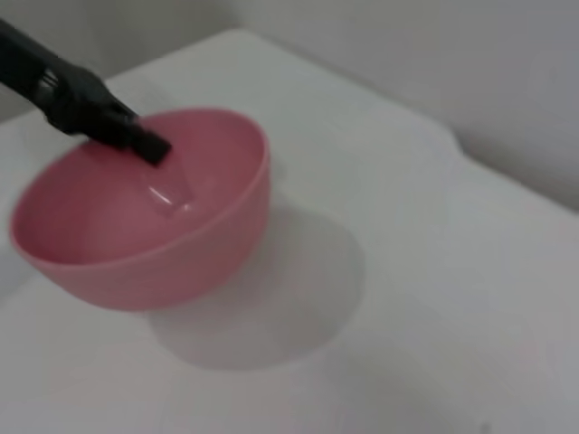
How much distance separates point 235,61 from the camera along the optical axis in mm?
639

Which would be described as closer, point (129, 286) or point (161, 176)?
point (129, 286)

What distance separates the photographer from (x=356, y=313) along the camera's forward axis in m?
0.335

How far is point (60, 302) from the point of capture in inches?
15.09

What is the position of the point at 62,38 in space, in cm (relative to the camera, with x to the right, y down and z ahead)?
(-36.8, -28.5, 87.4)

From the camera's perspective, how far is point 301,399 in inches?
11.75

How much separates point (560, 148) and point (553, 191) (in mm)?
39

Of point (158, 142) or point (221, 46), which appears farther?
point (221, 46)

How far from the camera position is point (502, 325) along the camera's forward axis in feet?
1.034

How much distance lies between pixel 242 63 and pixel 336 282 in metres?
0.362

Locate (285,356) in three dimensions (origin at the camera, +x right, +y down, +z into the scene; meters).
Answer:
(-0.006, 0.081, 0.320)

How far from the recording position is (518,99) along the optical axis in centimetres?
40.5

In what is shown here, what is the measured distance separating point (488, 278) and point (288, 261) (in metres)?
0.130

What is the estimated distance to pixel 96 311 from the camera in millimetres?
372

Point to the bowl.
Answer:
[171, 245]

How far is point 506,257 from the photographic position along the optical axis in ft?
1.160

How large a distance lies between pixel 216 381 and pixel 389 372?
9.8 centimetres

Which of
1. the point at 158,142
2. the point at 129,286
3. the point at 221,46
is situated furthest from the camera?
the point at 221,46
